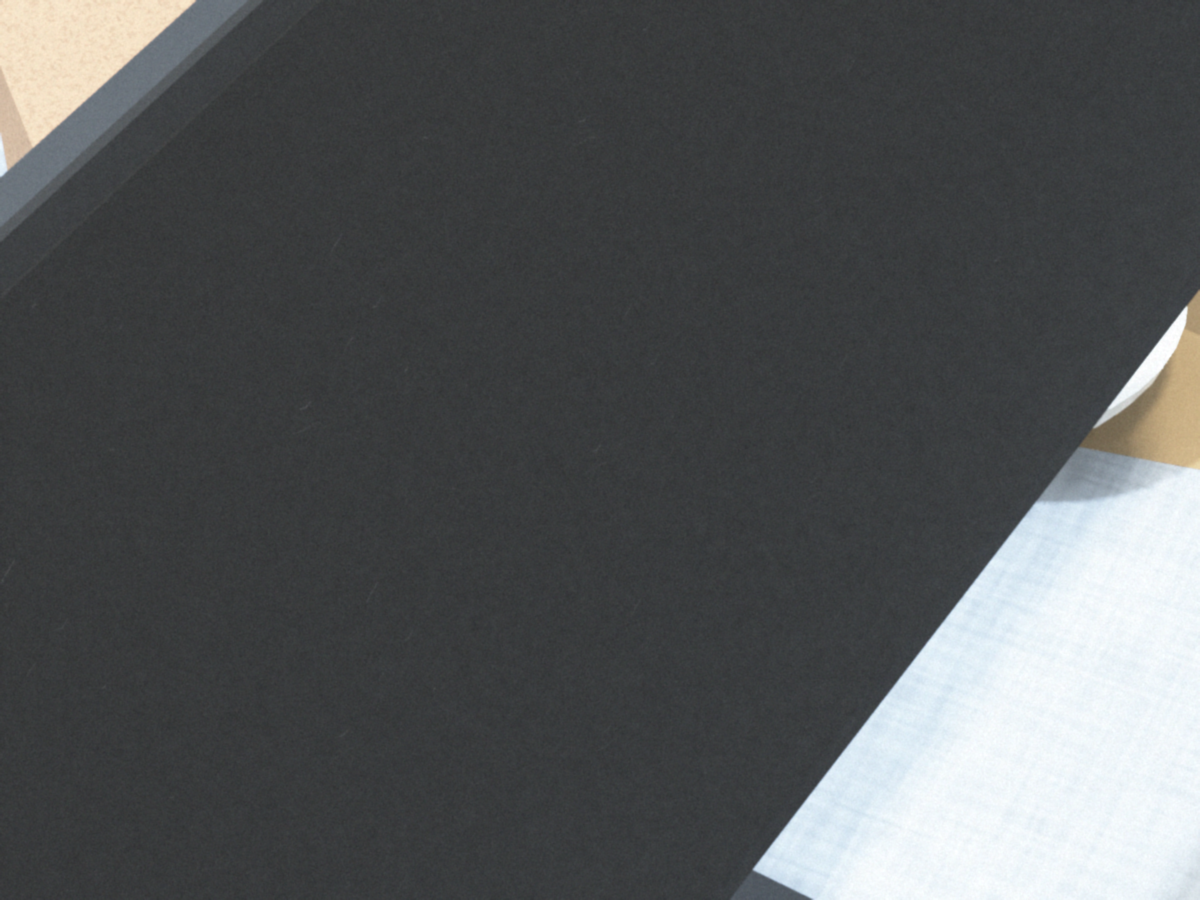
| pixel [992, 641] depth (mm) | 1022 |
| more distant: pixel [169, 435] or pixel [1190, 635] | pixel [1190, 635] |
| depth reading for pixel [1088, 205] (mm) | 866 |
| camera-to-pixel [1191, 696] distance (mm) | 1007 |
| pixel [310, 833] depth value (mm) | 641 |
| measured depth of pixel [915, 671] (mm) | 1016 |
| spatial distance pixel [1088, 205] to pixel [1191, 696] (mm) | 191 |
| d(pixel [915, 671], pixel [1190, 635]) (mm) | 75 |
